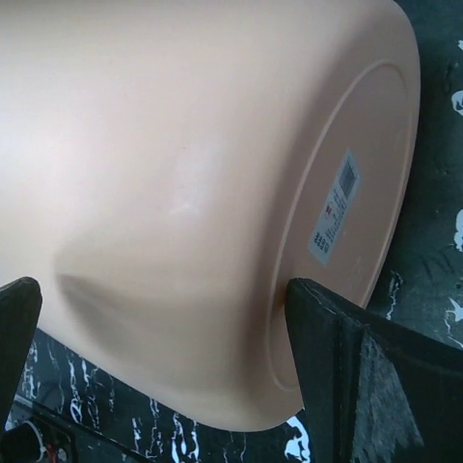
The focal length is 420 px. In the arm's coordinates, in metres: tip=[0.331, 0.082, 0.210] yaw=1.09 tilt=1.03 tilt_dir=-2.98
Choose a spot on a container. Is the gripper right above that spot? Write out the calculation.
Container: pixel (145, 151)
Where the gripper would land: (160, 284)
Gap right in the image ≈ -0.003 m
Gap up in the image ≈ 0.046 m
Image right, in the arm's axes = (cos(yaw), sin(yaw)) = (cos(1.09), sin(1.09)) = (0.462, 0.887)
Image up, in the arm's axes = (-sin(yaw), cos(yaw)) = (-0.887, 0.462)
Move = gap right × image right + gap up × image up = -0.003 × (0.462, 0.887) + 0.046 × (-0.887, 0.462) = (-0.042, 0.019) m
Goal = tip + move = (0.331, 0.082) + (-0.042, 0.019) = (0.289, 0.101) m
Length of the move = √((-0.042)² + 0.019²) = 0.046 m
Lined up (within 0.02 m)? 0.046 ≥ 0.02, so no
